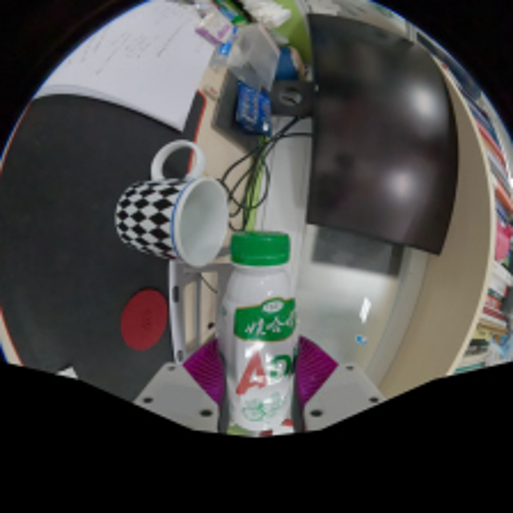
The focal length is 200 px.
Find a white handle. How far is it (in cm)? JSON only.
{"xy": [198, 163], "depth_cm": 16.0}
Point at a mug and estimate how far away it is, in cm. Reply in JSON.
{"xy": [186, 221], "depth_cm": 20.3}
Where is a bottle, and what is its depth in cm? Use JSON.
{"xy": [257, 335], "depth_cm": 10.1}
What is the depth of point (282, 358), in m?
0.105
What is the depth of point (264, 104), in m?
0.322
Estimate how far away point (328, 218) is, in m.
0.370
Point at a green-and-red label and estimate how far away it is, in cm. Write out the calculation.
Pixel: (273, 319)
Edge pixels: (234, 319), (294, 319)
Apparent size = 294 - 234 = 60 px
Actual size ≈ 3.3 cm
Depth = focal length × actual size / apparent size = 200 × 3.3 / 60 = 11.0 cm
